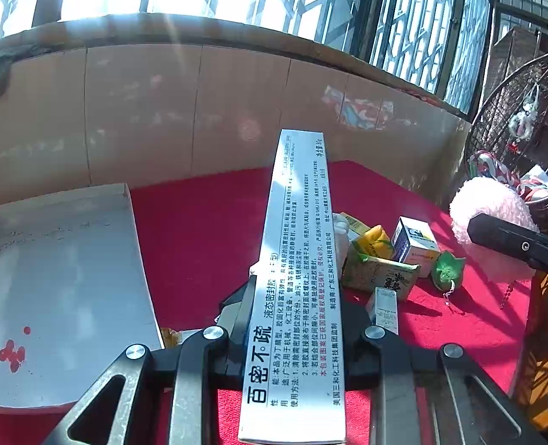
What's the range from the camera to the point at [295, 1]?
A. 58.5 cm
B. 29.7 cm
A

The point at [261, 374] — depth?
A. 12.7 cm
B. 6.5 cm
B

Need the camera-distance difference: the point at [191, 67] minus the point at [191, 314].
A. 12.6 cm
B. 7.3 cm
A

is the point at [265, 317] more distant from the lens than the point at [482, 223]
A. No
B. Yes
A

How far into the scene is the point at [412, 39], counting from the camera?
A. 96.5 cm
B. 174.7 cm
A

How far is the point at [265, 317] located from the point at [482, 223]?
A. 22.3 cm
B. 12.7 cm
B

